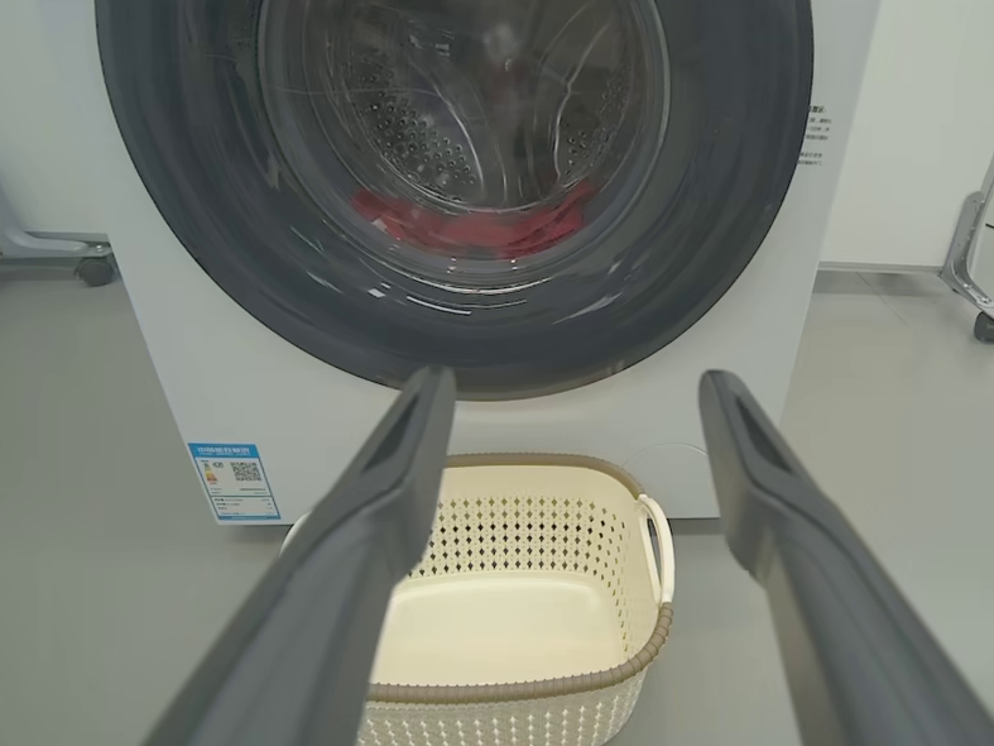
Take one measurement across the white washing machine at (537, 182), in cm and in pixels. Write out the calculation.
True size ~ 52.3 cm
Opposite edges: (99, 182), (835, 182)
Apparent size = 835 - 99 = 736 px
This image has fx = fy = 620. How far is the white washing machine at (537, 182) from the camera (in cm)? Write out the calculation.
Depth = focal length * true size / apparent size = 620 * 52.3 / 736 = 44.1 cm
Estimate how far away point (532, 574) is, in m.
0.558
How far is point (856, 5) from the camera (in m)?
0.400
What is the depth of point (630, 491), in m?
0.509
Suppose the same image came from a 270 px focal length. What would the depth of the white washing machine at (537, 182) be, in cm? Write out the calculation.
Depth = focal length * true size / apparent size = 270 * 52.3 / 736 = 19.2 cm
